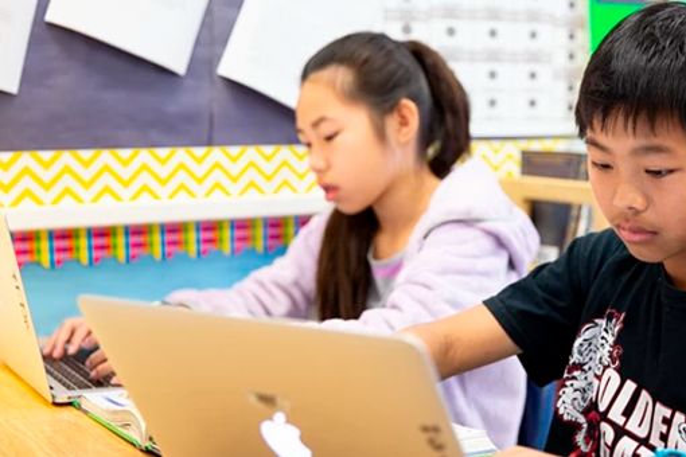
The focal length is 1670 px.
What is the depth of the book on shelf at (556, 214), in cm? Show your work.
Edge pixels: (537, 151), (550, 260)
Actual size ≈ 15.6 cm
Apparent size = sqrt((550 - 537)^2 + (260 - 151)^2) = 110 px
Depth = focal length * actual size / apparent size = 1670 * 15.6 / 110 = 236.8 cm
